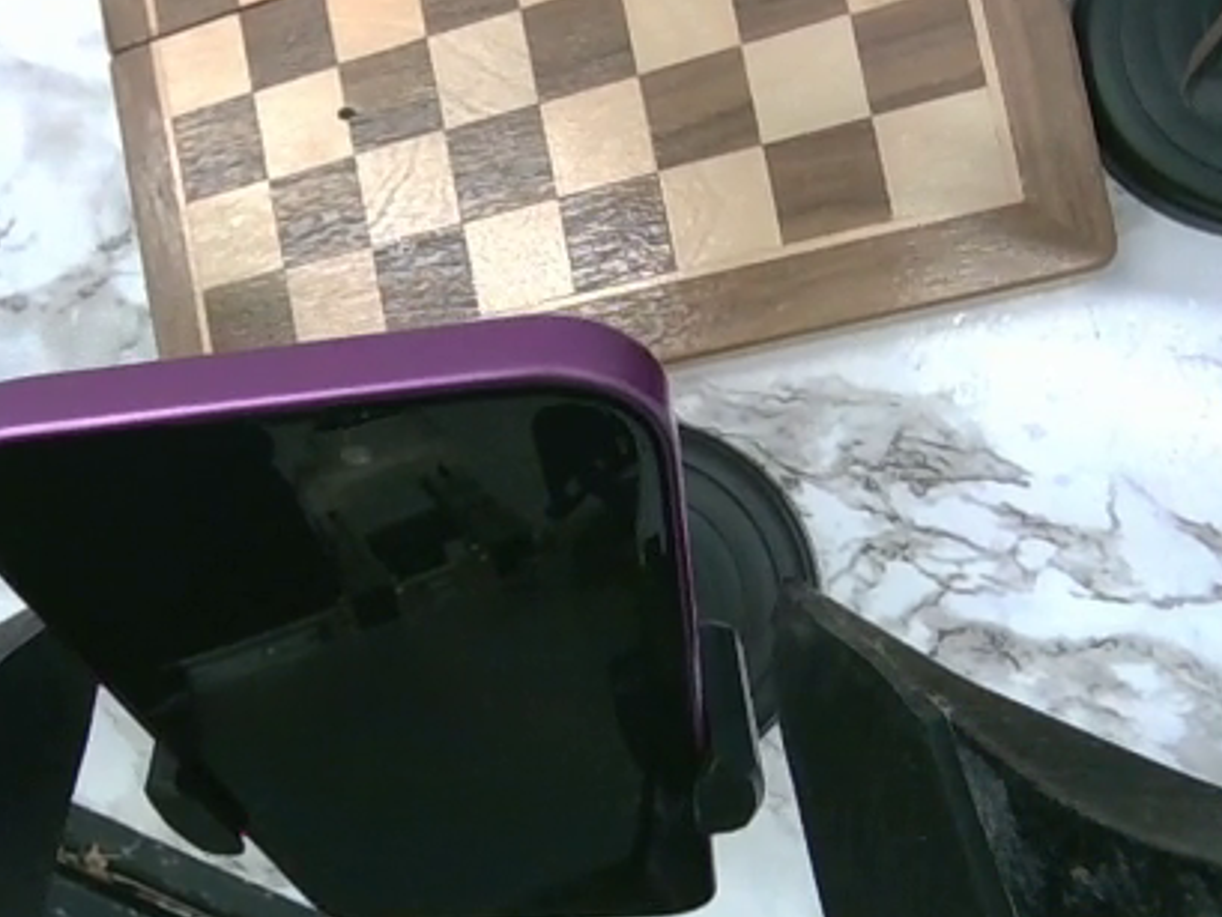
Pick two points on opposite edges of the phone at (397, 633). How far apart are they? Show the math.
Physical span ~ 7.0 cm
Edge pixels: (88, 662), (692, 606)
Apparent span = sqrt((692 - 88)**2 + (662 - 606)**2) = 607 px
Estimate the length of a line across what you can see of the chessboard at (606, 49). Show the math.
Physical span ~ 29.9 cm
Edge pixels: (112, 49), (1074, 49)
Apparent span = 1074 - 112 = 962 px
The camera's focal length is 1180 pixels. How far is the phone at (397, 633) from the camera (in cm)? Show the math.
Depth = focal length * physical span / apparent span = 1180 * 7.0 / 607 = 13.6 cm
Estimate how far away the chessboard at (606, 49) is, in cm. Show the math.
Depth = focal length * physical span / apparent span = 1180 * 29.9 / 962 = 36.7 cm
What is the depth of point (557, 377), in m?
0.10
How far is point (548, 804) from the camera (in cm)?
16.8
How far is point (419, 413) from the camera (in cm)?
10.8
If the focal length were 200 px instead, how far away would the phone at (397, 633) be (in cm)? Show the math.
Depth = focal length * physical span / apparent span = 200 * 7.0 / 607 = 2.3 cm
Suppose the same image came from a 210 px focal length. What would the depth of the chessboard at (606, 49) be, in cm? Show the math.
Depth = focal length * physical span / apparent span = 210 * 29.9 / 962 = 6.5 cm
